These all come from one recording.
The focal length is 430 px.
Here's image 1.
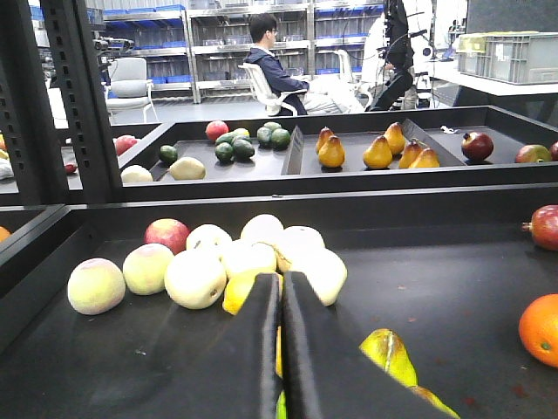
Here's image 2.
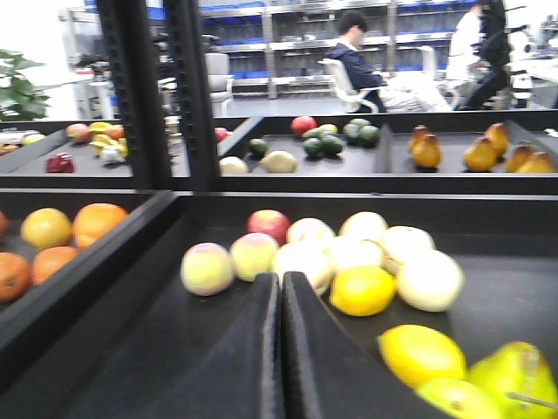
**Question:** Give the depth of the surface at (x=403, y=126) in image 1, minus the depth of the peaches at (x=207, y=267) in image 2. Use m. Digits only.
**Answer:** 0.907

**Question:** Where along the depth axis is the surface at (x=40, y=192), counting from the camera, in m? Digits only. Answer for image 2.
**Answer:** 0.948

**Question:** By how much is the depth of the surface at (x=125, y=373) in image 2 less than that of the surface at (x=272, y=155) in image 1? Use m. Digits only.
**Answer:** 0.865

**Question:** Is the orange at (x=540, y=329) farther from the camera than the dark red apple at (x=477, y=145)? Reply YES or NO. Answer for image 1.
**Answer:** NO.

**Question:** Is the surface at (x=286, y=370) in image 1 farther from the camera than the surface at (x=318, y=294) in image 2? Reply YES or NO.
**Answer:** NO.

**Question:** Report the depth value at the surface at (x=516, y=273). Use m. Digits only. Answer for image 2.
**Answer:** 0.657

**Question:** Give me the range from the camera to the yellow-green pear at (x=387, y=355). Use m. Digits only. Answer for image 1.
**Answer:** 0.401

